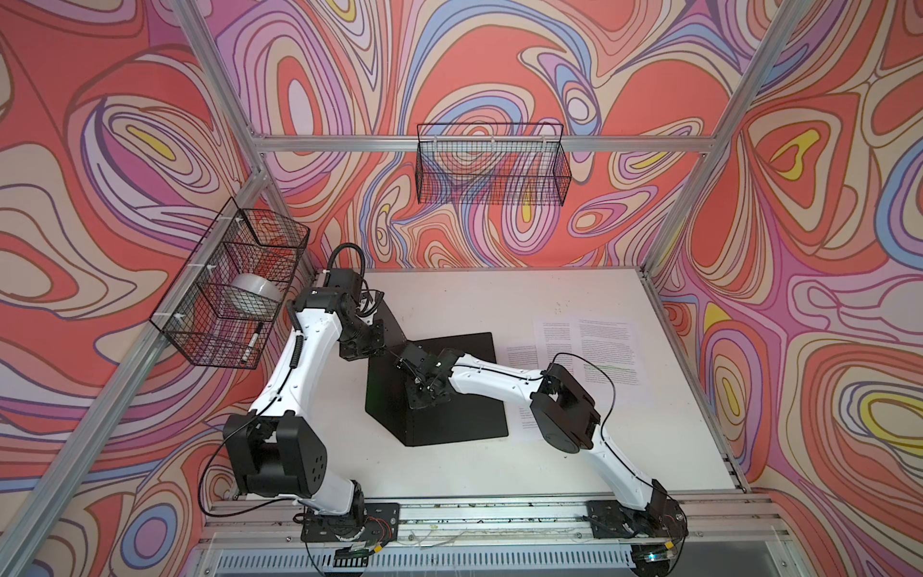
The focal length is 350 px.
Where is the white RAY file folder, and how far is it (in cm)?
(484, 415), 90.1 cm
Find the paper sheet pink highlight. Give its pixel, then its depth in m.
(522, 355), 1.020 m
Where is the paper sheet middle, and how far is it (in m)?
(558, 341), 1.056 m
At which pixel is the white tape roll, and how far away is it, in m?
(258, 284), 0.752 m
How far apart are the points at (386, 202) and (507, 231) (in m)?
0.401
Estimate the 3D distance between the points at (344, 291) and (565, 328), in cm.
71.4
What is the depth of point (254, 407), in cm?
43.8
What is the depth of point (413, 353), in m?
0.749
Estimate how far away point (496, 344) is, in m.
1.033
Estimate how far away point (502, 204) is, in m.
1.099
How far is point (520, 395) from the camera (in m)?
0.574
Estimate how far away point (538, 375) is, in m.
0.586
